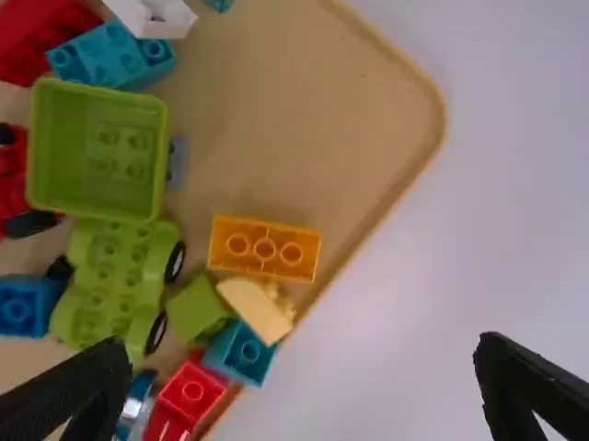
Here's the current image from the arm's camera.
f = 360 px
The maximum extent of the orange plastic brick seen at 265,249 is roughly sixty-five millimetres.
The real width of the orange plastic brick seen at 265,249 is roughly thirty-two millimetres.
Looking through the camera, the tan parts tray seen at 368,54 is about two hundred twenty-two millimetres away.
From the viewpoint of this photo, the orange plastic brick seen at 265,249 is two hundred eighteen millimetres away.
